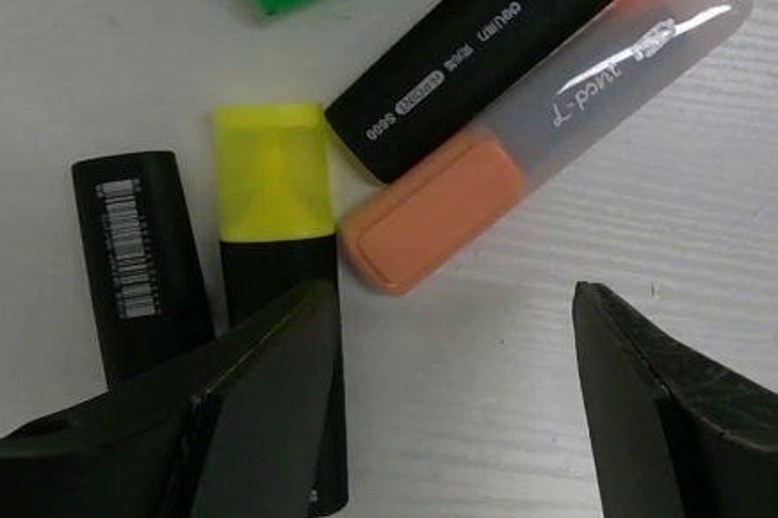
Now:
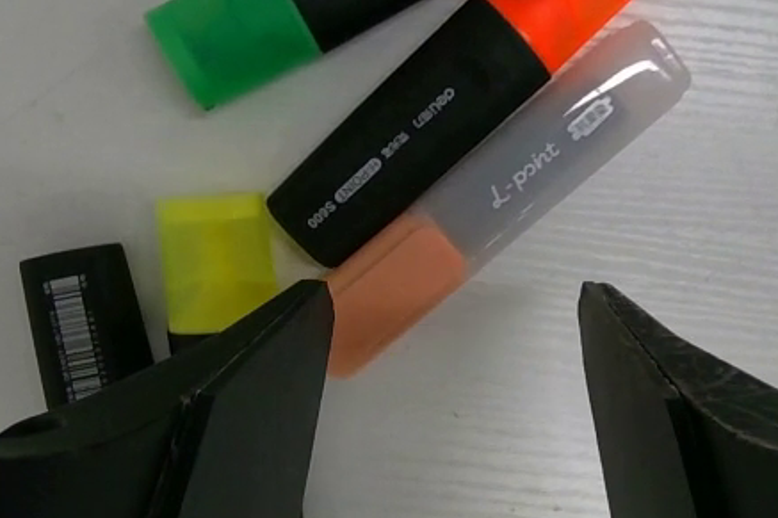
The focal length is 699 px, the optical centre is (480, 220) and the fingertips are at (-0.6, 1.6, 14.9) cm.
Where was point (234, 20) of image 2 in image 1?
out of view
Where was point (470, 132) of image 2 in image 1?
[534, 48]
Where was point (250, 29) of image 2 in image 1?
out of view
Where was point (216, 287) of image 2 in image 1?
[270, 197]
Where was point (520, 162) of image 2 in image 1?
[582, 81]
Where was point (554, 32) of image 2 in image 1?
out of view
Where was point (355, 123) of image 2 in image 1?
[419, 35]
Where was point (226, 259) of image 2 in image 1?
[282, 168]
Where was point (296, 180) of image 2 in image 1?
[356, 91]
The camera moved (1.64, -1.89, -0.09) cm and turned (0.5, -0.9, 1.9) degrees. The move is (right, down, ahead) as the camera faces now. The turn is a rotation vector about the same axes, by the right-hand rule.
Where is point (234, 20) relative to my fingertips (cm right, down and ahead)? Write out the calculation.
Match in image 1: out of view, so can't triangulate
Estimated depth ≈ 15.9 cm
Right of the camera = (x - centre x) * depth / focal length = (234 - 480) * 15.9 / 699 = -5.6 cm
Down from the camera = (y - centre y) * depth / focal length = (20 - 220) * 15.9 / 699 = -4.5 cm
From the fingertips = (right, down, depth) - fingertips = (-5.6, -4.5, 15.9) - (-0.6, 1.6, 14.9) = (-5.0, -6.1, 1.0) cm
Between the fingers? no
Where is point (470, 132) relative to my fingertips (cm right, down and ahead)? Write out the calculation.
Match in image 1: (534, 48)
Lens distortion: small
Corrected for the turn = (534, 48) rotated by (-0.5, 0.9, -1.9) degrees = (539, 52)
Shift in y = 52 - 132 = -80 px
Pixels from centre = 52 - 220 = -168 px
Depth = (focal length * move down - pixels from centre * move ahead) / shift = (699 * (-1.89) - (-168) * (-0.09)) / (-80) = (-1321.11 - 15.12) / (-80) = -1336.23 / (-80) = 16.7 cm
Right of the camera = (x - centre x) * depth / focal length = (470 - 480) * 16.7 / 699 = -0.2 cm
Down from the camera = (y - centre y) * depth / focal length = (132 - 220) * 16.7 / 699 = -2.1 cm
From the fingertips = (right, down, depth) - fingertips = (-0.2, -2.1, 16.7) - (-0.6, 1.6, 14.9) = (0.4, -3.7, 1.8) cm
Between the fingers? no
